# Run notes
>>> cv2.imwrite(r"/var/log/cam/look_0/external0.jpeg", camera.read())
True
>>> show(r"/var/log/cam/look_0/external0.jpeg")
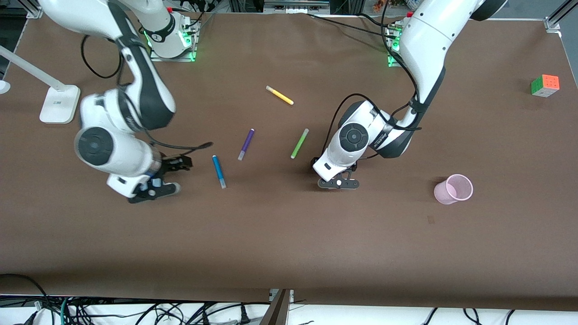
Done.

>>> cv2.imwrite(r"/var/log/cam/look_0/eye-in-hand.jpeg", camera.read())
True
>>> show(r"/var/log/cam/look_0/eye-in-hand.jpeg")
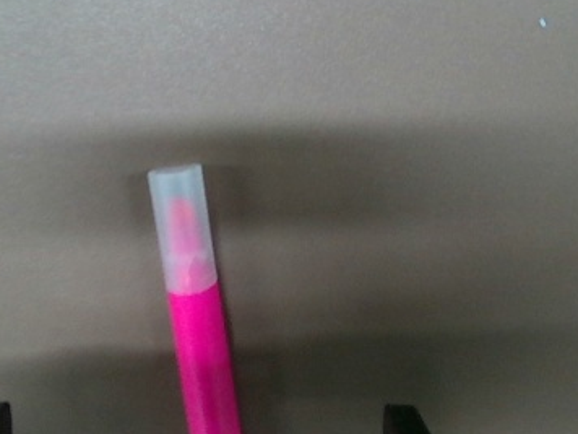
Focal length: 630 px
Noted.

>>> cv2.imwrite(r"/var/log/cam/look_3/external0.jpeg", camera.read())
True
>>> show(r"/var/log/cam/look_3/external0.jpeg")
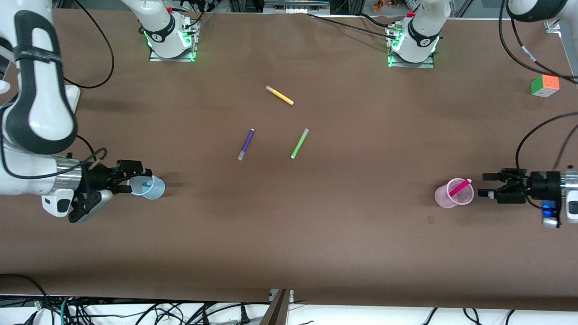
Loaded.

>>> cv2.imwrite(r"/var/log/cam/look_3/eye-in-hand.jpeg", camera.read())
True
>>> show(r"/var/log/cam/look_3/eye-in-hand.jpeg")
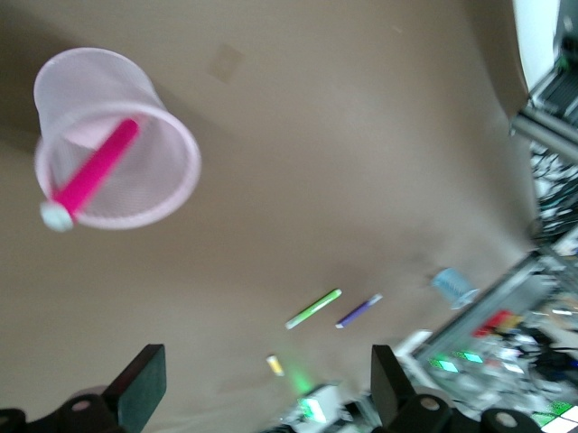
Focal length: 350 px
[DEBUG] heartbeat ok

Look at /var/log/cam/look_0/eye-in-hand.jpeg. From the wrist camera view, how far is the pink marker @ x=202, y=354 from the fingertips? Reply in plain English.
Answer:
About 1.1 inches straight-line.
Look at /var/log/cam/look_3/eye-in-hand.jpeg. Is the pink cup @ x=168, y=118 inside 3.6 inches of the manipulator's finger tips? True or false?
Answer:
False.
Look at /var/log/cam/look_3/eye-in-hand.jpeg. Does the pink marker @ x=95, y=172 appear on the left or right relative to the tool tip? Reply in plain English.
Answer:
Left, as far as I can tell.
